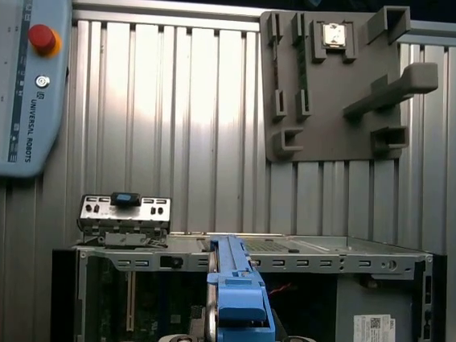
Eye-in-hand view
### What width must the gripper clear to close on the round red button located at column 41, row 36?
I'd estimate 2.8 cm.

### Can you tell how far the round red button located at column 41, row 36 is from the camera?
Maybe 38.1 cm.

